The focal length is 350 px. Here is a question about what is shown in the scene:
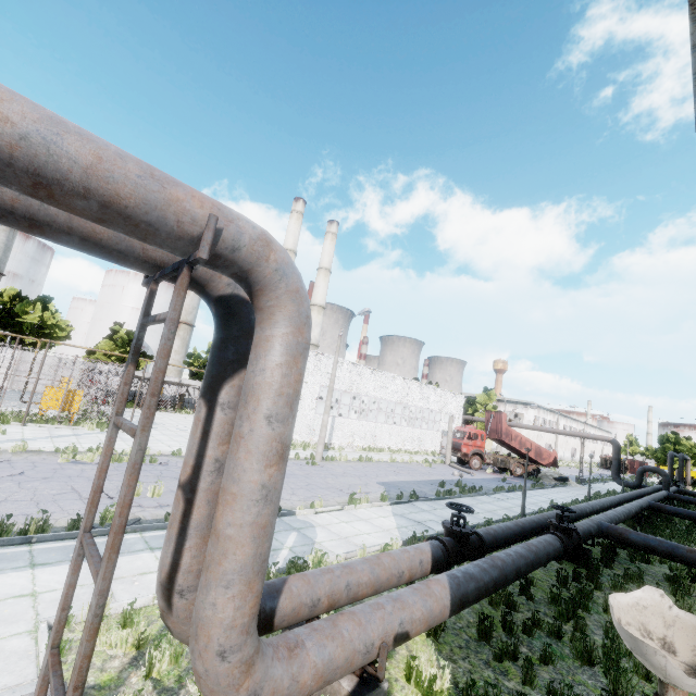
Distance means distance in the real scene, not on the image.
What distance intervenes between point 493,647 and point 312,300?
50749 millimetres

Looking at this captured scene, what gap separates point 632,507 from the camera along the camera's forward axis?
18.0 m

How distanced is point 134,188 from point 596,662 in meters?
9.68

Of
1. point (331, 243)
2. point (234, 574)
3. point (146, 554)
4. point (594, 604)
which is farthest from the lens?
point (331, 243)

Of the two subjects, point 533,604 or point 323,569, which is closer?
point 323,569

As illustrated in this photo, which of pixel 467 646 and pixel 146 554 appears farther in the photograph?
pixel 146 554

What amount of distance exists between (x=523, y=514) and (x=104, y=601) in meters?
17.5

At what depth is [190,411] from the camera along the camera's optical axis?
3891 centimetres

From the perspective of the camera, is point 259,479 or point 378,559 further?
point 378,559

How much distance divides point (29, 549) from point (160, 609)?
17.7 feet

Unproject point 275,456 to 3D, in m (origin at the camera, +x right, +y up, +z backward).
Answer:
(-0.68, -1.02, -3.27)

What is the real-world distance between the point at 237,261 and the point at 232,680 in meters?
3.62

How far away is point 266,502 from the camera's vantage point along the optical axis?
3207 millimetres

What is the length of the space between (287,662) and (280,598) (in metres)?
1.16

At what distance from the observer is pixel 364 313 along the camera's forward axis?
2294 cm

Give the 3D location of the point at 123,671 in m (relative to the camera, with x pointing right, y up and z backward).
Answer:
(-2.89, -4.17, -4.48)

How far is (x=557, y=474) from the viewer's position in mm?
34406

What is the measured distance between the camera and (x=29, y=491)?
9750mm

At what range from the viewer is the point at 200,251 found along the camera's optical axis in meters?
2.76

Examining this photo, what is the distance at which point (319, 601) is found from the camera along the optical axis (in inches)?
195

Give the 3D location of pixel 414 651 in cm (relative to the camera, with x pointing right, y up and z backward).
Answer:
(105, -477, -546)

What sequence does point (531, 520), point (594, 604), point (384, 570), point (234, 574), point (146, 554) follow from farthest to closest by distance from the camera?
point (531, 520) > point (594, 604) > point (146, 554) > point (384, 570) > point (234, 574)

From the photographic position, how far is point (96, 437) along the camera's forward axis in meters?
18.2
